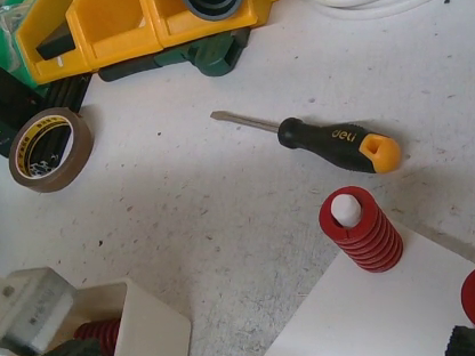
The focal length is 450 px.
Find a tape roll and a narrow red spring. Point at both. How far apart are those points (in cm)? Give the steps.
Tape roll: at (38, 176), depth ≈ 50.5 cm
Narrow red spring: at (372, 243), depth ≈ 22.7 cm
Offset in the image plane ≈ 31.7 cm
Depth offset = 50.5 − 22.7 = 27.8 cm
Total distance = √(offset in the image plane² + depth offset²) = √(31.7² + 27.8²) = 42.2 cm
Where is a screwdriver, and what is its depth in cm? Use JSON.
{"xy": [352, 147], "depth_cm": 28.9}
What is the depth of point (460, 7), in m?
0.332
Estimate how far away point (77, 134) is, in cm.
49.0
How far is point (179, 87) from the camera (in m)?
0.471
